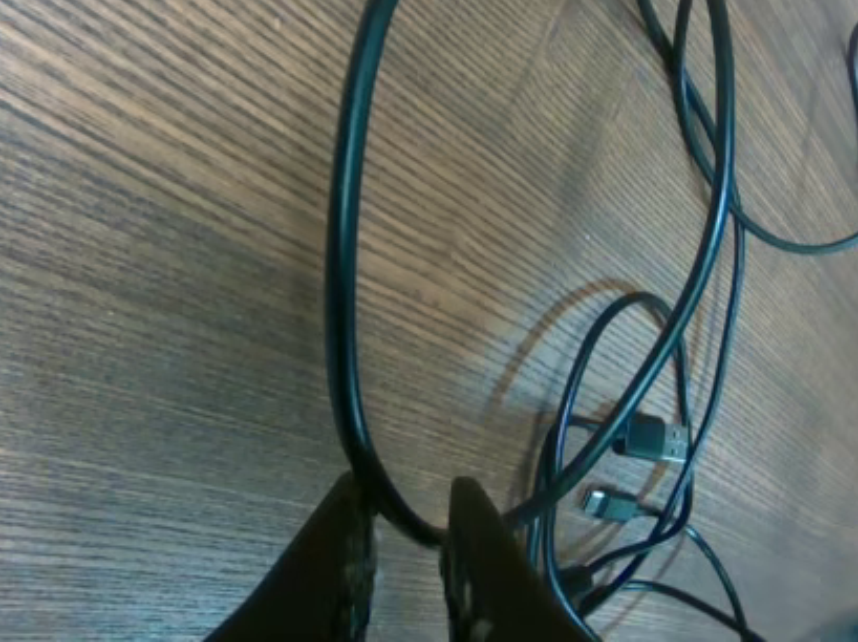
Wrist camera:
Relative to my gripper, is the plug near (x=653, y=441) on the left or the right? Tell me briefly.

Hmm, right.

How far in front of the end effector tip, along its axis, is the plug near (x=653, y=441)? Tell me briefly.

119 millimeters forward.

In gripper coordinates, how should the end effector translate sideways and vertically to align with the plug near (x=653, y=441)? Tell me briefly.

Move 84 millimeters right and 90 millimeters down.

